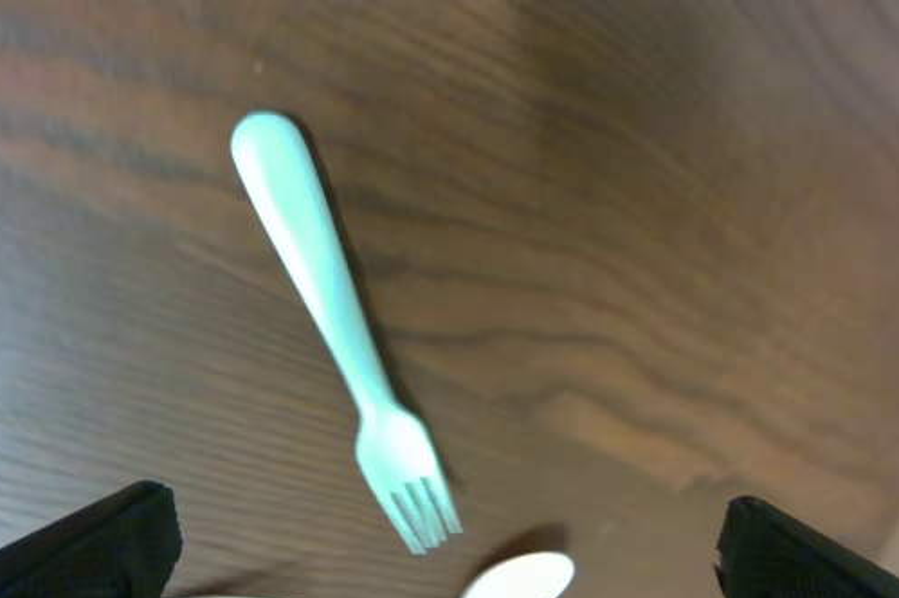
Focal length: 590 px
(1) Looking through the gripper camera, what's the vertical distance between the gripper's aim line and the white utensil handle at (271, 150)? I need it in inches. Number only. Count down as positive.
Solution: -1.8
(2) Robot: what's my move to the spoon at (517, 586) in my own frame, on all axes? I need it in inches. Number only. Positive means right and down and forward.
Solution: (1.2, 5.3, 4.2)
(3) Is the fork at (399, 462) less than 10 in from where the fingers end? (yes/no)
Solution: yes
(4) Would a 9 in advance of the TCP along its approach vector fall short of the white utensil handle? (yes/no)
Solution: no
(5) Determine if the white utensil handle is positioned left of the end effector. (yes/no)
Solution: yes
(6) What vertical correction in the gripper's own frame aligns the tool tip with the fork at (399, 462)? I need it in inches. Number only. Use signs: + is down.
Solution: 2.5
